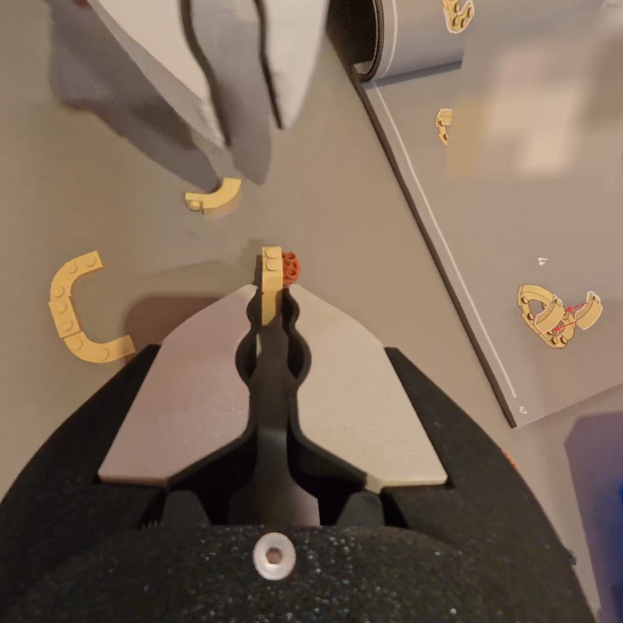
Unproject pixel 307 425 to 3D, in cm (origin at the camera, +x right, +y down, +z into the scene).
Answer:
(-0.1, 2.4, 7.4)

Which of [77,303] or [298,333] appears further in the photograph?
[77,303]

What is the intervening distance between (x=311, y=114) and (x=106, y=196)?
0.363ft

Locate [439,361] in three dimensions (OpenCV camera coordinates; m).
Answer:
(0.057, 0.023, 0.167)

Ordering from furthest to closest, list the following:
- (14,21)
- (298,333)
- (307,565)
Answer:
1. (14,21)
2. (298,333)
3. (307,565)

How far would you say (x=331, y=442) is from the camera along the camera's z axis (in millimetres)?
71

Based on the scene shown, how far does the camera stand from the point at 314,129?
182 mm

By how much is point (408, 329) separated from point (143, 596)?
144mm

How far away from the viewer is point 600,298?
0.190 metres

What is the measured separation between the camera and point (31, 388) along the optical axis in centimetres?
12.7

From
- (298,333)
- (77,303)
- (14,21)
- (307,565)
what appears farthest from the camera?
(14,21)

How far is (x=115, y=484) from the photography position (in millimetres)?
58

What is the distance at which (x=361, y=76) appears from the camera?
186 mm

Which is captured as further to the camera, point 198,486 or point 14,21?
point 14,21

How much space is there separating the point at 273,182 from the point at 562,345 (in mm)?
157

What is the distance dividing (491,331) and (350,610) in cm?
15.2

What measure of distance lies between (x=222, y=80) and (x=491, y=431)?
214 millimetres

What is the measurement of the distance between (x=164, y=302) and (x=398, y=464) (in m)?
0.117

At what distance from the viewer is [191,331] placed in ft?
0.318

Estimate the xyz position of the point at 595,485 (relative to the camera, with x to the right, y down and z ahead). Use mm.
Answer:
(123, 77, 169)

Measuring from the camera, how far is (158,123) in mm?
165

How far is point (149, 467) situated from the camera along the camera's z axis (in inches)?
2.42
